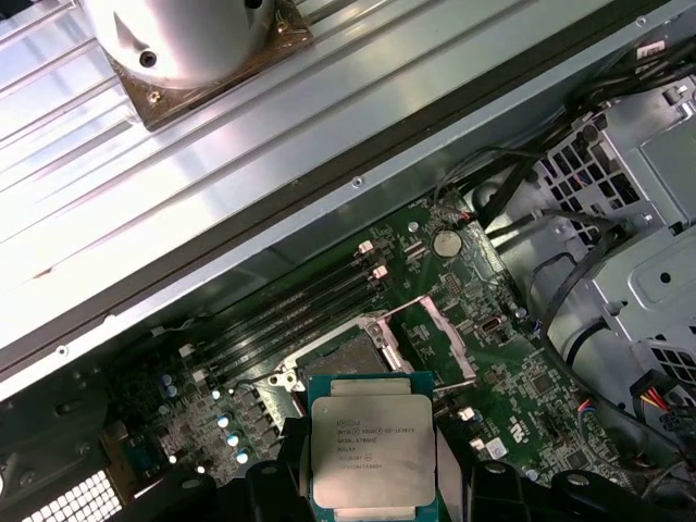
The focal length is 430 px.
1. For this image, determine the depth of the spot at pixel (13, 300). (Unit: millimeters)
330
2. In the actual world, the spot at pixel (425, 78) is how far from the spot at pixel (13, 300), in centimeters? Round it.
36
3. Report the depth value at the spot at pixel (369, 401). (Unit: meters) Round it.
0.15
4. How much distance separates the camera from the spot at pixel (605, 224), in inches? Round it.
11
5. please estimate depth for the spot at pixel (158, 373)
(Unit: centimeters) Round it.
32
